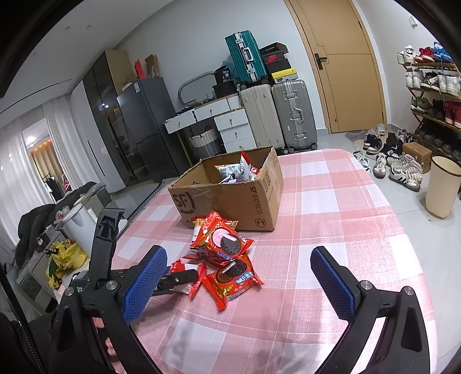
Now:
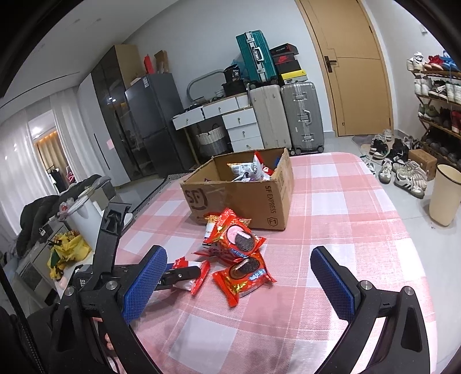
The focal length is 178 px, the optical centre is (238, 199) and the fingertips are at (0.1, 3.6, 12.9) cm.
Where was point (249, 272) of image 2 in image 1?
[236, 275]
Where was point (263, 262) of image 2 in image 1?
[250, 265]
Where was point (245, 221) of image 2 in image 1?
[233, 223]
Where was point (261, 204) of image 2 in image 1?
[248, 205]
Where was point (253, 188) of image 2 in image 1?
[238, 189]
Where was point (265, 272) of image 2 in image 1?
[252, 274]
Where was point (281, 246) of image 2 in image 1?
[270, 247]
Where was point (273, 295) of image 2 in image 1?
[262, 297]
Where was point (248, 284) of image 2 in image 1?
[234, 287]
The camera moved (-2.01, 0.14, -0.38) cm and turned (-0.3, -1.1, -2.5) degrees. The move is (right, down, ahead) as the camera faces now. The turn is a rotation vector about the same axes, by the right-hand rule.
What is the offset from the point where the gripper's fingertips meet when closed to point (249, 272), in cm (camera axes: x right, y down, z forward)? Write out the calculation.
Match in image 1: (236, 275)
Lens distortion: too large to triangulate
Depth ≈ 25.0 cm
Right of the camera ≈ 1.6 cm
Down from the camera ≈ 11.1 cm
Offset = (right, down, depth) - fingertips = (1.6, 11.1, 25.0) - (0.1, 3.6, 12.9) = (1.5, 7.5, 12.1) cm
If I closed now, would that point be between the fingertips? no
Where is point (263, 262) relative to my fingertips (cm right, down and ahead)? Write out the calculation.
Match in image 1: (250, 265)
Lens distortion: too large to triangulate
Depth ≈ 26.6 cm
Right of the camera ≈ 3.9 cm
Down from the camera ≈ 10.1 cm
Offset = (right, down, depth) - fingertips = (3.9, 10.1, 26.6) - (0.1, 3.6, 12.9) = (3.8, 6.5, 13.7) cm
If I closed now, would that point be between the fingertips? no
